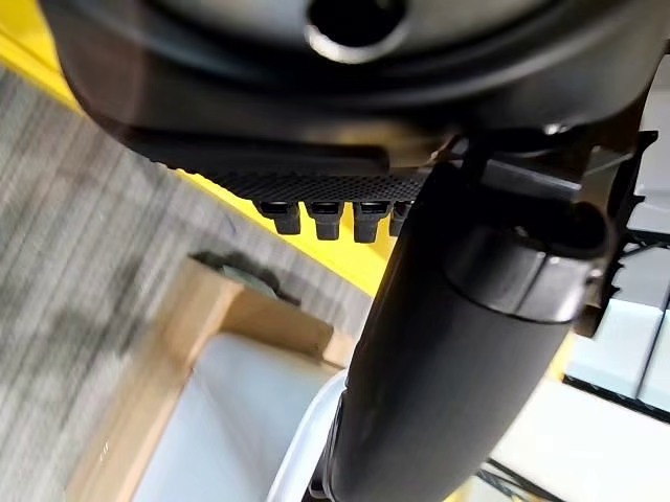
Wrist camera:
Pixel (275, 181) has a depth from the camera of 0.092 meters.
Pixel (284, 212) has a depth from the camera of 0.148 meters.
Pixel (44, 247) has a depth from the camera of 0.491 meters.
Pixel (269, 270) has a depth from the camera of 0.821 meters.
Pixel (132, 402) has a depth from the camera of 0.548 meters.
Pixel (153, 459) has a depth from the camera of 0.492 meters.
